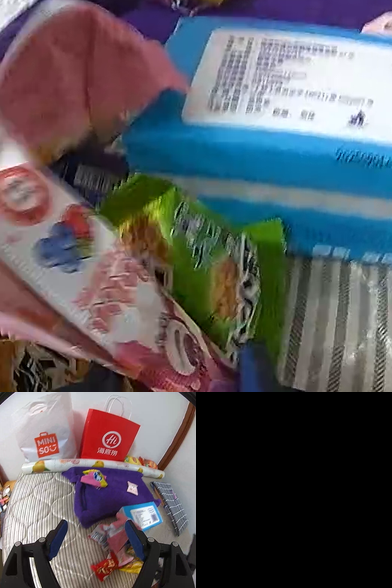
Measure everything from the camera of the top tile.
From the lens, the spot at 250,352 is about 11cm away.
From where the picture was taken, the pink-and-white packet at 96,278 is about 9cm away.
Measured in 3D, the distance from the pink-and-white packet at 96,278 to the blue tissue pack at 336,143 is 9cm.
